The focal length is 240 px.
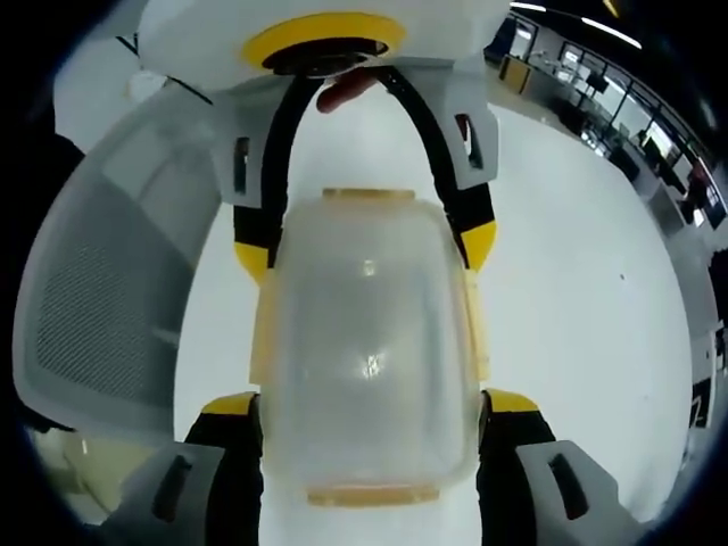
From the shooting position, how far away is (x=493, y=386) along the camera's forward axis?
0.542 ft

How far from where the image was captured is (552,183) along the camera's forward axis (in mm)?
296

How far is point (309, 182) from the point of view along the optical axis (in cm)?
25.5

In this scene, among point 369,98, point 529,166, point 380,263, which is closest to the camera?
point 380,263

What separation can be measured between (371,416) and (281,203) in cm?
14.2

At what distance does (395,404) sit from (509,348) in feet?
0.37

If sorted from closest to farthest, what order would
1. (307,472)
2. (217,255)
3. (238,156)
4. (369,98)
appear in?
1. (238,156)
2. (307,472)
3. (217,255)
4. (369,98)

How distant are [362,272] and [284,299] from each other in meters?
0.06

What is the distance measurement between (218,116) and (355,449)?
199 mm

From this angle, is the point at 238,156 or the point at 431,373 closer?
the point at 238,156

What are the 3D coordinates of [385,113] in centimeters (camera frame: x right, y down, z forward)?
(3.0, -29.0, 34.4)

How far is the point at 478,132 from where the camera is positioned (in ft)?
0.25

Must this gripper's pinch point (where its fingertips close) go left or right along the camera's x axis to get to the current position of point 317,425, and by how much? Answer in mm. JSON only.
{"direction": "left", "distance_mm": 45}

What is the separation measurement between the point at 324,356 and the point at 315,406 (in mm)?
36

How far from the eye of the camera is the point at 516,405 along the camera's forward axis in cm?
7.5

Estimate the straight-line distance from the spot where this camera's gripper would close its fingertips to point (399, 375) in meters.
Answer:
0.03

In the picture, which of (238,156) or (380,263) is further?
(380,263)

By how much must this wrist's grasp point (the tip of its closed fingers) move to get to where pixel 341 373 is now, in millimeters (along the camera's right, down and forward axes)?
(-29, 8, 28)

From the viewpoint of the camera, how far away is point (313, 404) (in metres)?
0.14

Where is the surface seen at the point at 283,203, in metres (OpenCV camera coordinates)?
(-0.043, -0.040, 0.115)

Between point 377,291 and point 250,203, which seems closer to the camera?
point 250,203

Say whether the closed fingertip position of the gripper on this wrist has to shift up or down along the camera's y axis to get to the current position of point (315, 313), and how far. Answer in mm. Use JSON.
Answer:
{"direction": "up", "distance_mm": 31}

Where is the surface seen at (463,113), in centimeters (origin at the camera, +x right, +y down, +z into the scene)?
(3.7, -6.5, 7.1)

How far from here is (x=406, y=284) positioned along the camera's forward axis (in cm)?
18.2

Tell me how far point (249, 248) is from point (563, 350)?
0.28m

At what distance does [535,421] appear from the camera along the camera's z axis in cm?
6.2

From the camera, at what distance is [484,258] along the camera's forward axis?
4.98 inches
